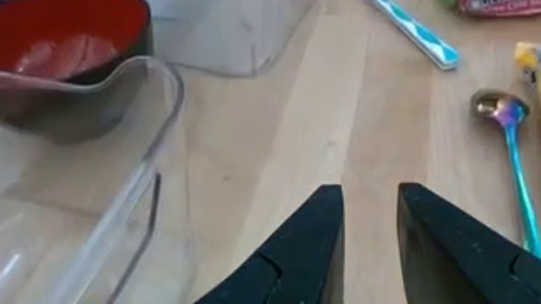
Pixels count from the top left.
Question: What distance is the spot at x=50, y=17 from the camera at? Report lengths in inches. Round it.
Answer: About 14 inches.

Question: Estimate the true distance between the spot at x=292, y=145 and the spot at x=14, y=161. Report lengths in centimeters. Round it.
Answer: About 17 centimeters.

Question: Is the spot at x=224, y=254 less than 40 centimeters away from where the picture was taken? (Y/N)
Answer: Y.

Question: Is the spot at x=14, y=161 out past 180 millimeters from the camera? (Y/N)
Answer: Y.

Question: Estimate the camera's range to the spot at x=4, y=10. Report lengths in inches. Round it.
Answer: About 14 inches.

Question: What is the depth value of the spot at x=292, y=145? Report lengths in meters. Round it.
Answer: About 0.33 meters.

